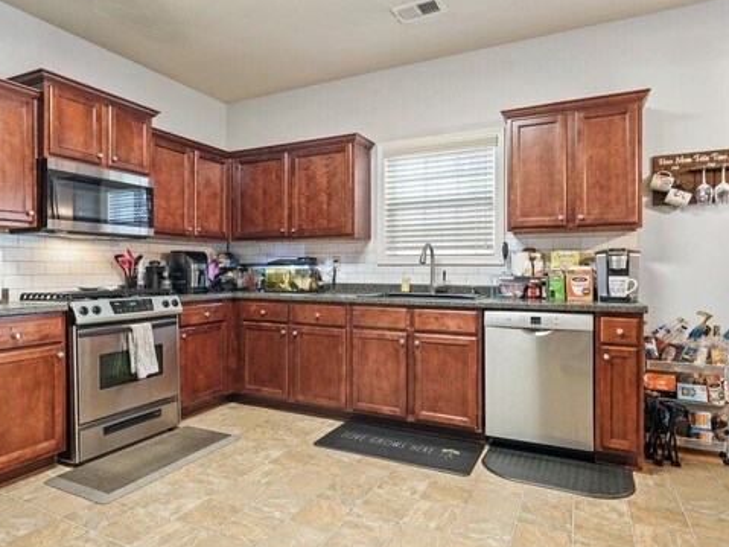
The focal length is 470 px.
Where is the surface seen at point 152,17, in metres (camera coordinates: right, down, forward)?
(-1.51, -1.81, 3.28)

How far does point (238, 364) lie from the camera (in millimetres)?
4105

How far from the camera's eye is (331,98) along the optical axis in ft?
14.9

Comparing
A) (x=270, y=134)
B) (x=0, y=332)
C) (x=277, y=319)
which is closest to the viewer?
(x=0, y=332)

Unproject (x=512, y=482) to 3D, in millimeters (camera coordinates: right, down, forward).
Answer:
(831, 1185, 2713)

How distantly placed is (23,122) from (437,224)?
309 cm

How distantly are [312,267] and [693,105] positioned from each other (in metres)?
3.09

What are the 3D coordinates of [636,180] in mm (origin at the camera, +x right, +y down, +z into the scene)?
(1756, -601, 3151)

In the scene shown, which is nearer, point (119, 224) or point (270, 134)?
point (119, 224)

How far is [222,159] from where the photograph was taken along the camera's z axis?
4.54m

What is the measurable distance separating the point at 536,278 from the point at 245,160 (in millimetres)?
2846

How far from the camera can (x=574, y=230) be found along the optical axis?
11.2 ft

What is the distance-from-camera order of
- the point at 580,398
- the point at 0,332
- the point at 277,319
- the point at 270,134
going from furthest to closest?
1. the point at 270,134
2. the point at 277,319
3. the point at 580,398
4. the point at 0,332

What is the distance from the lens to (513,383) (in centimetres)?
313

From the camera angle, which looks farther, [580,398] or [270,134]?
[270,134]

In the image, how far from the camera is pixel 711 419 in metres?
3.08

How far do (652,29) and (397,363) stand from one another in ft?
9.71

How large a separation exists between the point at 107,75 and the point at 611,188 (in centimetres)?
393

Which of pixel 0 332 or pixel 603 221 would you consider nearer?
pixel 0 332

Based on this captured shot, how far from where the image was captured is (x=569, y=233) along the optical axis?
358 cm

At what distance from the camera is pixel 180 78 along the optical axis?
172 inches

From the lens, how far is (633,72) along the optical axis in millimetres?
3472

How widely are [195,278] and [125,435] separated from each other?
1478mm
